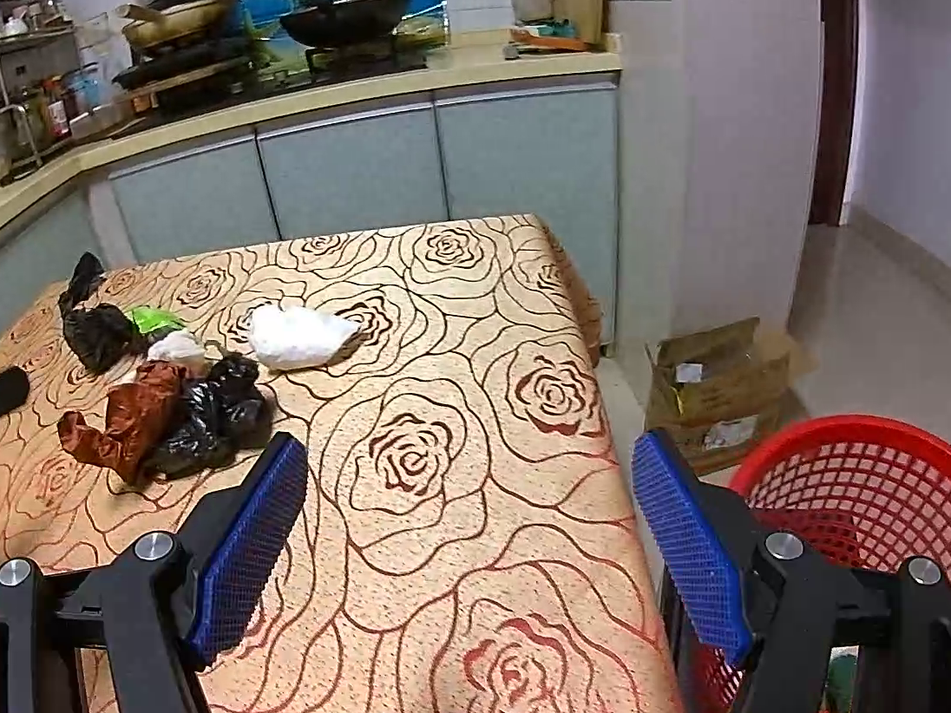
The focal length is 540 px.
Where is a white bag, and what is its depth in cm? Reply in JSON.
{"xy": [289, 339], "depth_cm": 35.5}
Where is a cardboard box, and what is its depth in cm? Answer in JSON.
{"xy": [718, 417], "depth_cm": 94.1}
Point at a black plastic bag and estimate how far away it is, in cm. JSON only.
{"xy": [221, 409], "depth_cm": 29.6}
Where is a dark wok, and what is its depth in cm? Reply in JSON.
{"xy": [332, 22], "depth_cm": 100.7}
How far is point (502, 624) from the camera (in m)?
0.197
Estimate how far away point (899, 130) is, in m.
1.511
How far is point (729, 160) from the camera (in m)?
0.837
